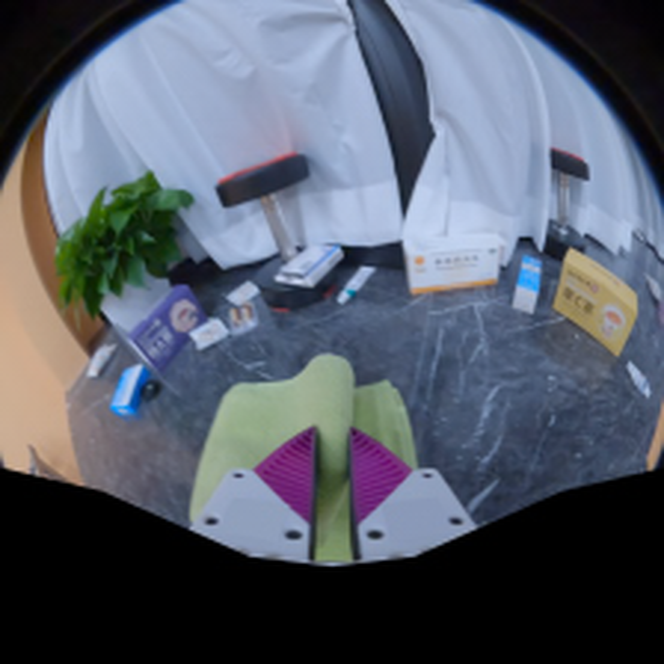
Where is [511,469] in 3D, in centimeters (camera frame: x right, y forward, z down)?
(18.2, 18.5, 14.2)

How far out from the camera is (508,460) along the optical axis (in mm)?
194

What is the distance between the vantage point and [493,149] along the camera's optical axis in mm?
261

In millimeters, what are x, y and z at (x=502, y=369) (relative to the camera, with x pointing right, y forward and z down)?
(216, 275, 48)

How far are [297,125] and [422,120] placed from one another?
0.20 metres

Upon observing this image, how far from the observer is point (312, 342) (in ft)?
1.30

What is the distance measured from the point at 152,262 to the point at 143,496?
0.47m

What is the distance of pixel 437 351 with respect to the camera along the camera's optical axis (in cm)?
32.6

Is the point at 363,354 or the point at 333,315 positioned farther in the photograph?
the point at 333,315

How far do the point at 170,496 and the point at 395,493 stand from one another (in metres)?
0.33

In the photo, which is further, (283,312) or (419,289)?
(283,312)

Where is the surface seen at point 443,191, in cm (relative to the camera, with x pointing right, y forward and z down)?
(18.4, 35.7, -23.3)

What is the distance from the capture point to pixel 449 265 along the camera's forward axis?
37.9cm

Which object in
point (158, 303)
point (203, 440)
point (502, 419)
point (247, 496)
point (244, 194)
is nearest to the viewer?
point (247, 496)

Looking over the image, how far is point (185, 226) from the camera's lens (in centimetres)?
52.1

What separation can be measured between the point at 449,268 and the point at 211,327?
1.512 ft

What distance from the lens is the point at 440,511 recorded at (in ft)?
0.23

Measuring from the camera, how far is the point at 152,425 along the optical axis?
13.45 inches

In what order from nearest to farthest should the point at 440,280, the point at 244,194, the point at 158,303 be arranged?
the point at 244,194, the point at 440,280, the point at 158,303

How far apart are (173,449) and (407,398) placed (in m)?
0.34

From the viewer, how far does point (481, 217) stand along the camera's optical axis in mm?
366

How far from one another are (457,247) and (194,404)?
48.8 centimetres

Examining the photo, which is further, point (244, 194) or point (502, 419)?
point (244, 194)
